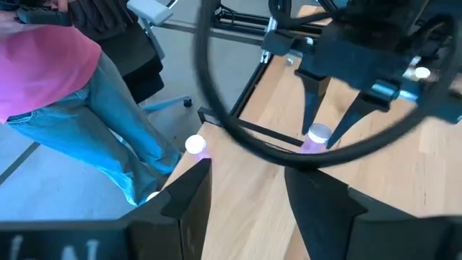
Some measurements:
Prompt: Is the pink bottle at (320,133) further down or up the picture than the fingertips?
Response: up

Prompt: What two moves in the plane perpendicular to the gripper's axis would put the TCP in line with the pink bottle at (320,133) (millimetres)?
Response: right 91 mm, down 42 mm

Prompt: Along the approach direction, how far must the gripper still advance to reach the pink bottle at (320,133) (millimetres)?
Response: about 147 mm

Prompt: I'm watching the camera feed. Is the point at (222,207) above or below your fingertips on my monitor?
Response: below

